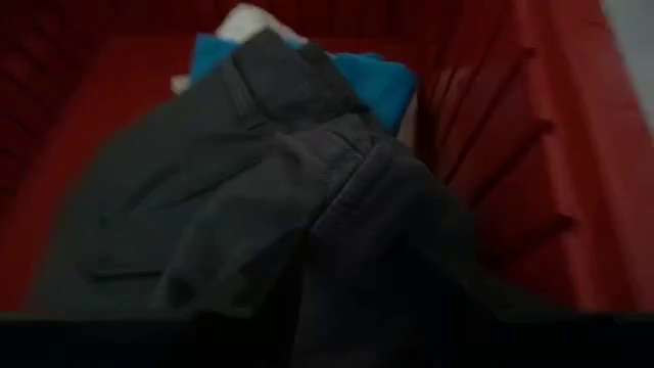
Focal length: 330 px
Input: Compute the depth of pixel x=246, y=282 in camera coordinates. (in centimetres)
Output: Pixel x=246, y=282 sits about 6.8 centimetres away.
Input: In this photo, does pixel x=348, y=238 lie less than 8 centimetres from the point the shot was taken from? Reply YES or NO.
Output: NO
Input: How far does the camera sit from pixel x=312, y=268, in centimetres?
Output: Roughly 11.5 centimetres.
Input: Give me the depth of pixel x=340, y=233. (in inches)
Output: I'd estimate 4.4 inches.
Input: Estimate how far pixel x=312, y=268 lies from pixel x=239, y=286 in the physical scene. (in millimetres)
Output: About 51 millimetres.
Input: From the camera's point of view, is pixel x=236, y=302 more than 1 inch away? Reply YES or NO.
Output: YES
